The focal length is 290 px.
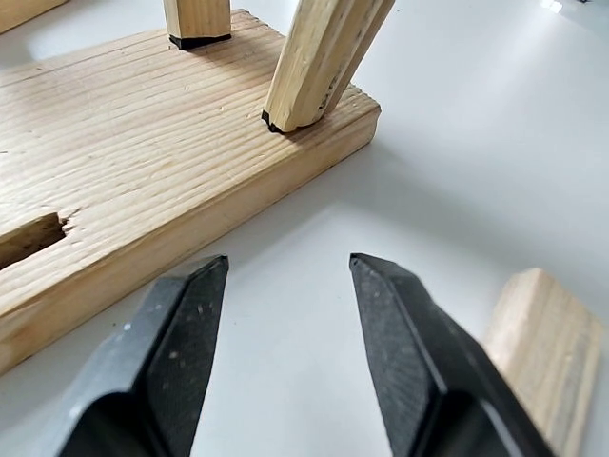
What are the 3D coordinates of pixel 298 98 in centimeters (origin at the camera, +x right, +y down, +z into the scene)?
(-0.1, -7.0, 13.8)

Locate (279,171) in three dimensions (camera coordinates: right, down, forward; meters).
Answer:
(-0.011, -0.037, 0.146)

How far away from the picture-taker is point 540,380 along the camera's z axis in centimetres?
10.9

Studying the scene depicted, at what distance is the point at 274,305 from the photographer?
0.409ft

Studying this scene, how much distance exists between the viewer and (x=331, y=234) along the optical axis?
14.6 centimetres

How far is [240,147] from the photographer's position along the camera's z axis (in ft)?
0.472

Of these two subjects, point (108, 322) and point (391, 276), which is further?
point (108, 322)

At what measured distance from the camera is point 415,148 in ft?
0.607

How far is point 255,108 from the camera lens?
0.525 ft

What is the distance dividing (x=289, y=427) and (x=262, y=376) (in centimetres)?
2.0

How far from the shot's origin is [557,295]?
5.05 inches

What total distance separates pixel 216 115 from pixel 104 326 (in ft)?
0.370

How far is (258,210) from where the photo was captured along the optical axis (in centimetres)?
15.1

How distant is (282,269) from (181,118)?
9.4cm

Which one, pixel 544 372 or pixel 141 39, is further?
pixel 141 39

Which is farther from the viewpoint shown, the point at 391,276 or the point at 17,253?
the point at 17,253

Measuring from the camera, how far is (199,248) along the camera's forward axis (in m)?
0.138

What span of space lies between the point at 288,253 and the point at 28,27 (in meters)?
0.273

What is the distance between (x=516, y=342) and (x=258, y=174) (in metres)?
0.131

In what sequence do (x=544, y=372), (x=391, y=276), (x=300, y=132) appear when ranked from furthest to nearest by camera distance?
(x=300, y=132) → (x=544, y=372) → (x=391, y=276)

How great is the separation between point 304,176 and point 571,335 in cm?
14.1

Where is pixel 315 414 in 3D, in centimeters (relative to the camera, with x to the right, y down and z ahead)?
(0.5, 6.1, 10.4)

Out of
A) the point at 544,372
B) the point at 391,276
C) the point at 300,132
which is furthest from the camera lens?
the point at 300,132
